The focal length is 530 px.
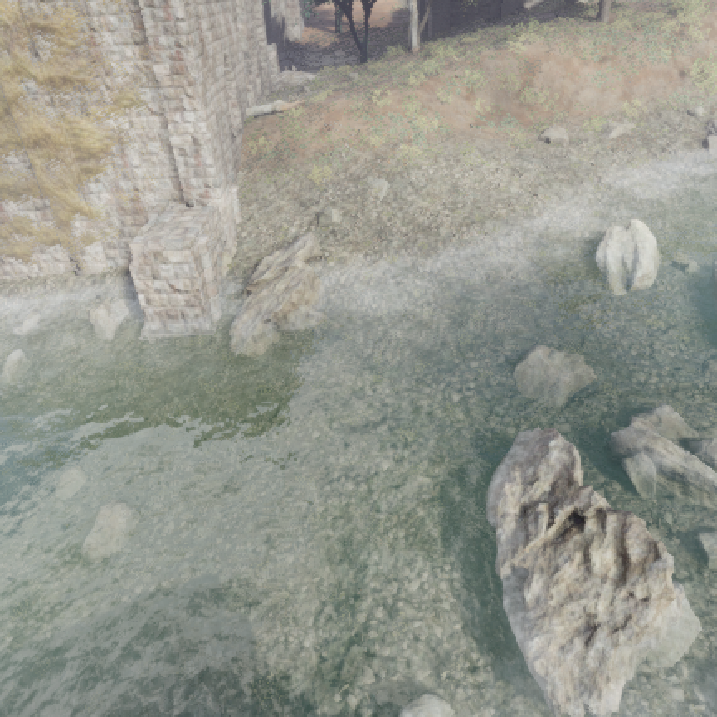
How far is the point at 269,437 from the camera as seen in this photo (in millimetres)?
13607

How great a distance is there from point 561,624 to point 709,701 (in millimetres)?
2402

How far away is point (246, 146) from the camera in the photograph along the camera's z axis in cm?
2204

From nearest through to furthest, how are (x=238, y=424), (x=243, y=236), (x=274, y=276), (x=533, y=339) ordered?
(x=238, y=424)
(x=533, y=339)
(x=274, y=276)
(x=243, y=236)

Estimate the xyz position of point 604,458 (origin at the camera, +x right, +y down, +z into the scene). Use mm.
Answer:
(5343, 2115, 12304)

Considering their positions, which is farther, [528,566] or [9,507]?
[9,507]

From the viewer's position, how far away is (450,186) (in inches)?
804

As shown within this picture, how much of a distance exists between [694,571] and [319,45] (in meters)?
40.9

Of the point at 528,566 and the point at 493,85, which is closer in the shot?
the point at 528,566

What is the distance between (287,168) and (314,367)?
1034 centimetres

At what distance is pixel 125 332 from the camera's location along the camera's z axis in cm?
1712

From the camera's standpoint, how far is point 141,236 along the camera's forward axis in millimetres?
15770

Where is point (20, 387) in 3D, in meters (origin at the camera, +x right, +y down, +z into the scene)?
(-10.52, 0.87, 16.06)

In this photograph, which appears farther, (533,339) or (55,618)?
(533,339)

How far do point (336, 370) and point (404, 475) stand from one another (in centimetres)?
383

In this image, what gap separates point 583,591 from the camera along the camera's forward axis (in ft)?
28.9

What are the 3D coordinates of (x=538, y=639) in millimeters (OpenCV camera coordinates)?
(2661, 4151, 8681)

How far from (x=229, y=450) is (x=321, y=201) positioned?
1084 centimetres

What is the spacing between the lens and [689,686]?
29.6 ft

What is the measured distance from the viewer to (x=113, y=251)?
18901mm

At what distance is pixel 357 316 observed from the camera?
16434mm

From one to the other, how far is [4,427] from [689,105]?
1177 inches

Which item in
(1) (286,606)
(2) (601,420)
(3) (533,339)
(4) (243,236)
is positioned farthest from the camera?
(4) (243,236)
